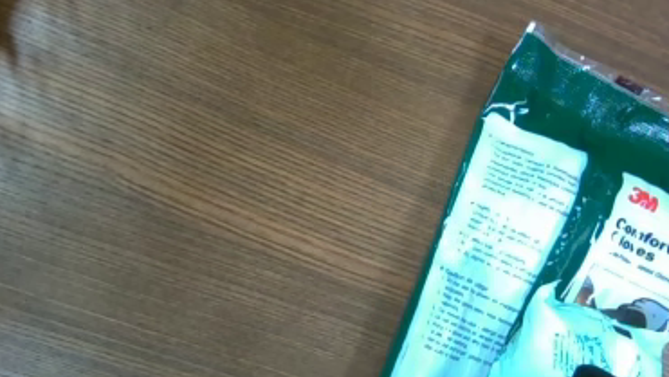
Operator: Compute the depth of the point at (220, 100) in camera coordinates. Tell me briefly.
Robot: Depth: 27.0 cm.
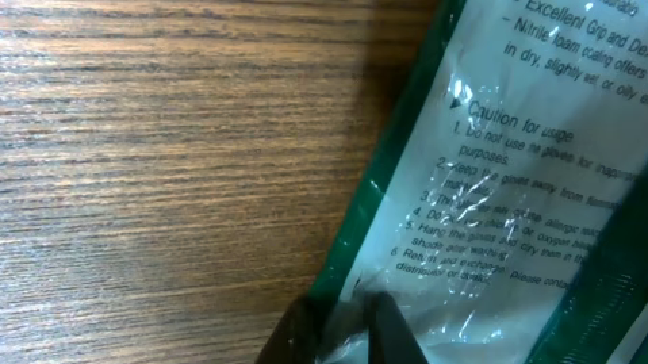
Operator: Compute the depth of the point at (2, 297) in camera coordinates. Tell me briefly.
Robot: Depth: 8.4 cm.
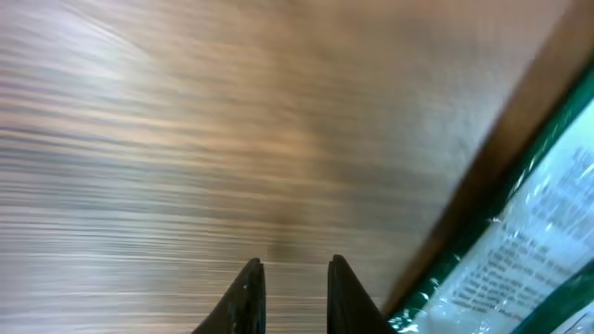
Operator: Compute the depth of the point at (275, 199) in camera coordinates. Tell me briefly.
Robot: Depth: 10.8 cm.
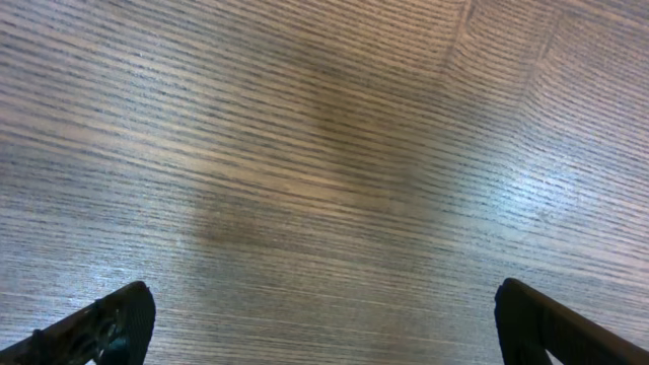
Operator: Compute the depth of the point at (105, 343) in camera coordinates. Tell me briefly.
Robot: Depth: 7.2 cm.
